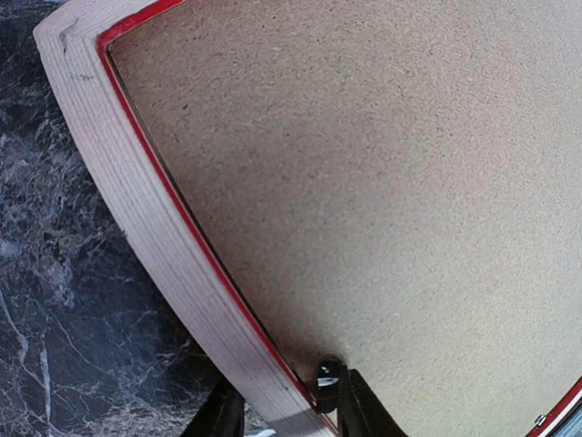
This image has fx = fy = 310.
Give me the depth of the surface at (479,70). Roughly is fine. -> Approximately 9cm
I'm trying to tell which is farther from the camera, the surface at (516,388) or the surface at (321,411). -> The surface at (516,388)
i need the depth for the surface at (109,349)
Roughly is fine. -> Approximately 9cm
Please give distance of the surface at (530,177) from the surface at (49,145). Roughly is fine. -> Approximately 17cm
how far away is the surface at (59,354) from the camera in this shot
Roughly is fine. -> Approximately 9cm
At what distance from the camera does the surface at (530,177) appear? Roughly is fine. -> Approximately 10cm
